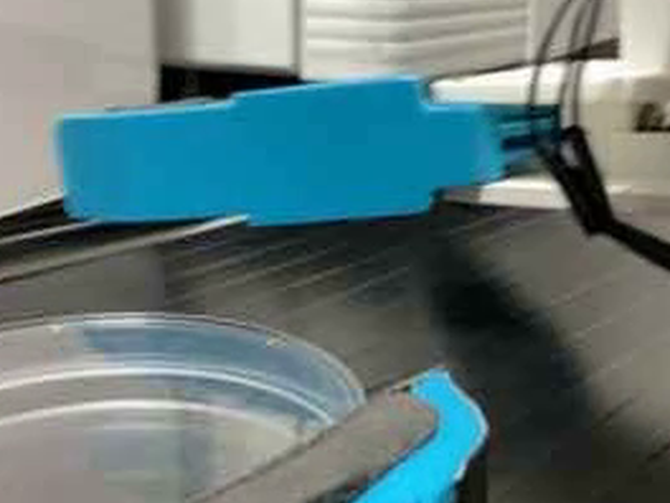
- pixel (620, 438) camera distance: 23.3 centimetres.
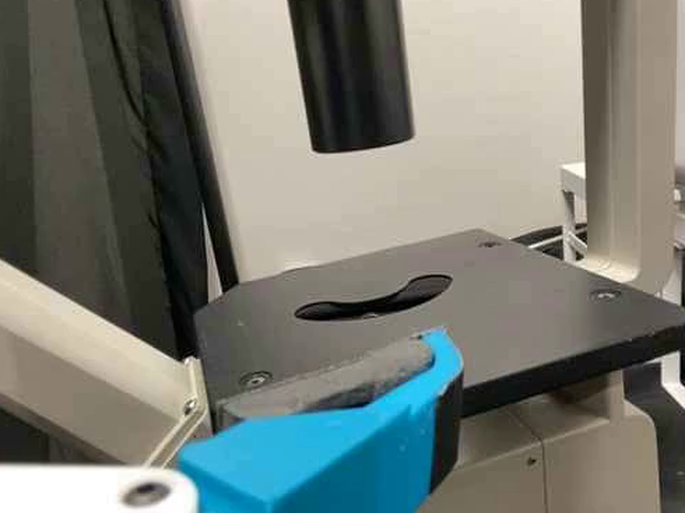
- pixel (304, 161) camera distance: 94.4 centimetres.
